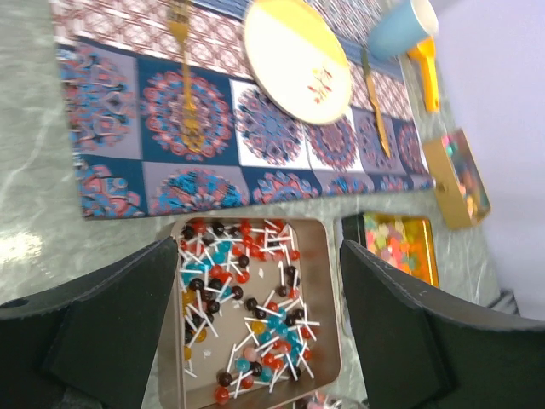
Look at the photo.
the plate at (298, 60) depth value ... 49.9 centimetres
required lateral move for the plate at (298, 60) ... right
